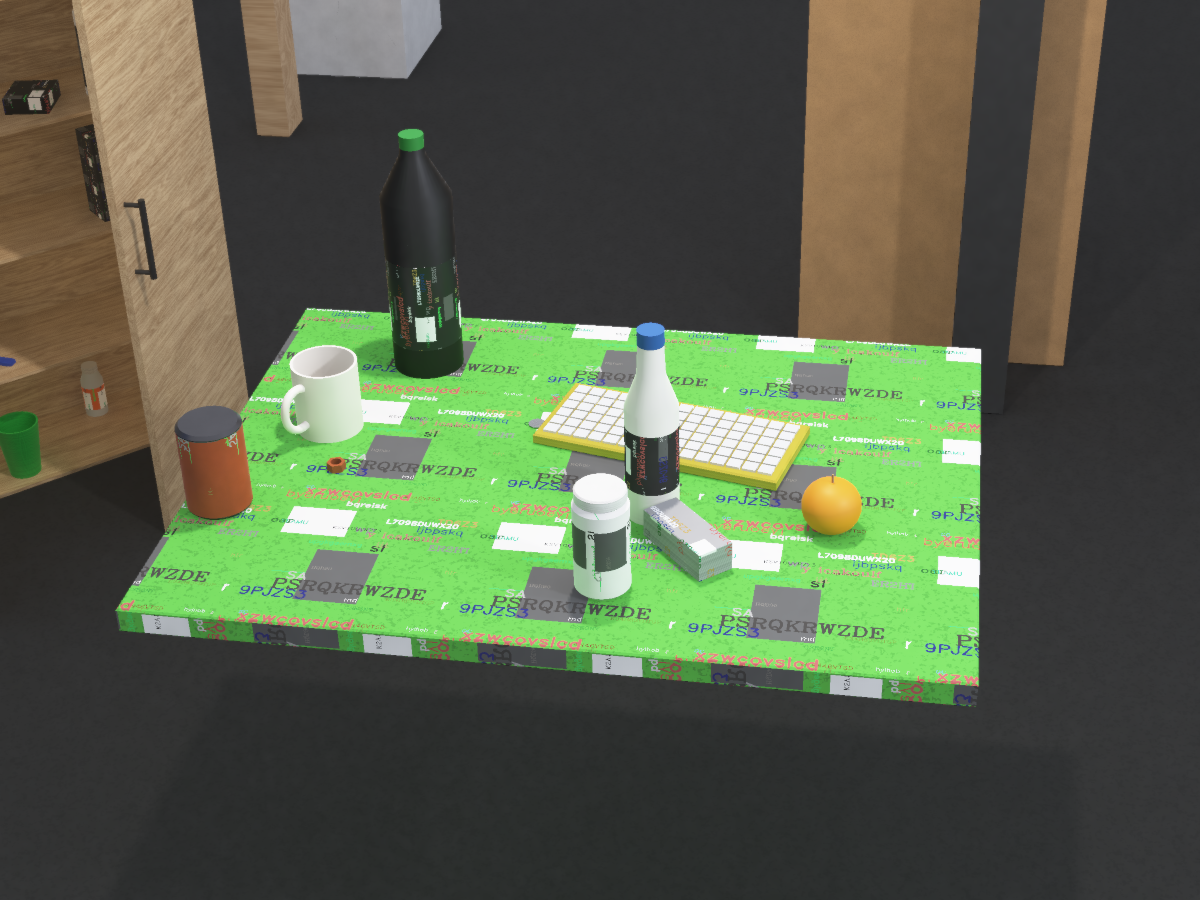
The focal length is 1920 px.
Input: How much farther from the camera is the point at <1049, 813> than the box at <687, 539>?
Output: 70 cm
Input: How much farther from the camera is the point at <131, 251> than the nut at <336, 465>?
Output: 90 cm
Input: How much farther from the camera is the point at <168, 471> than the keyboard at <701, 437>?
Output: 110 cm
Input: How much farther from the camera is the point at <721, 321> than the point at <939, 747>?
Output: 114 cm
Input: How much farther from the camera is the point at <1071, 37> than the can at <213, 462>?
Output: 134 cm
